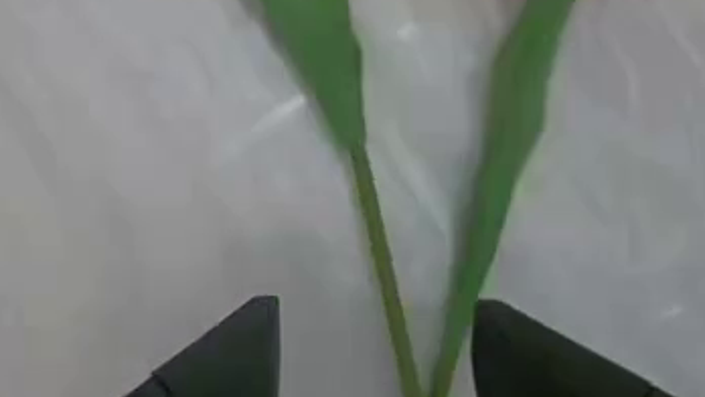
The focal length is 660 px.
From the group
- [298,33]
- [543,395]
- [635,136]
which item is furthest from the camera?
[635,136]

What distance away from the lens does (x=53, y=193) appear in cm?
17.1

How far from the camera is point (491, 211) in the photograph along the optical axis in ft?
0.604

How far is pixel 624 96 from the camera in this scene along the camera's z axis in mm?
194

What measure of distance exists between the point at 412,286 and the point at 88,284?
0.285ft

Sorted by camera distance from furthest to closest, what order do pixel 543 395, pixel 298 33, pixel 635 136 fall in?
pixel 635 136 → pixel 298 33 → pixel 543 395

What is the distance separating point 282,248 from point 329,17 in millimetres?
62

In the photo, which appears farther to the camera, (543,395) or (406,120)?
(406,120)

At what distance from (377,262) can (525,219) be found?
1.72 inches

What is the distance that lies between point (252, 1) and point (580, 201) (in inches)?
4.28

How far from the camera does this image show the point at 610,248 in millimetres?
188

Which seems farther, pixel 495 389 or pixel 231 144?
pixel 231 144

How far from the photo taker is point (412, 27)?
18.9 centimetres

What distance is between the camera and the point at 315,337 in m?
0.175

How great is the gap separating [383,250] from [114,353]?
0.252ft

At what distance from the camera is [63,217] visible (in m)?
0.171

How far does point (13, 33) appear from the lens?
0.175 meters

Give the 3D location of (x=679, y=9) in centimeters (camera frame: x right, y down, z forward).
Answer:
(9.7, -5.6, 19.9)

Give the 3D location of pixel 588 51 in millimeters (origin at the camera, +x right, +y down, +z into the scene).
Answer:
(68, -43, 194)

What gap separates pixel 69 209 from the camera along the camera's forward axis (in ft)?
0.562

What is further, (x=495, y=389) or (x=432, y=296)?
(x=432, y=296)

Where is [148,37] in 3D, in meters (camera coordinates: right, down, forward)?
(-0.057, -0.045, 0.179)
